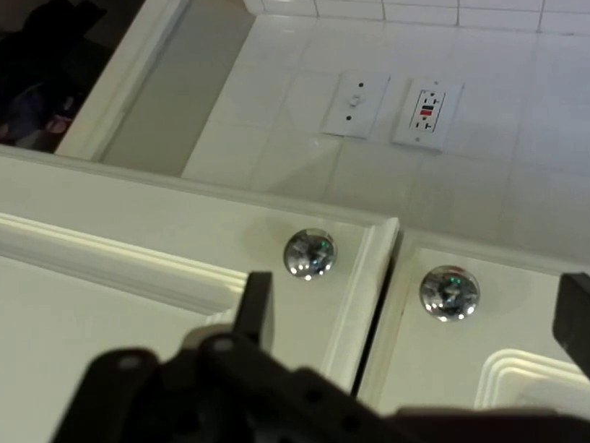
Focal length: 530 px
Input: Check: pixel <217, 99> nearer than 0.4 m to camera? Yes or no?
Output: No.
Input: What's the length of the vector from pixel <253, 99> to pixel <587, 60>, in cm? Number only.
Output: 48.4
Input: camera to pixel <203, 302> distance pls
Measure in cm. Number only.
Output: 32.5
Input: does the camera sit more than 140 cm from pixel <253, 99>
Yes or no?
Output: No.
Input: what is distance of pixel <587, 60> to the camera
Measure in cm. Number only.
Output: 72.0
